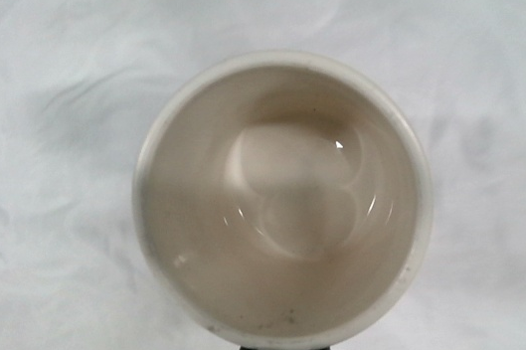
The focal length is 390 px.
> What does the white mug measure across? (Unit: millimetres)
96 millimeters
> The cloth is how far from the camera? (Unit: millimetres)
272 millimeters
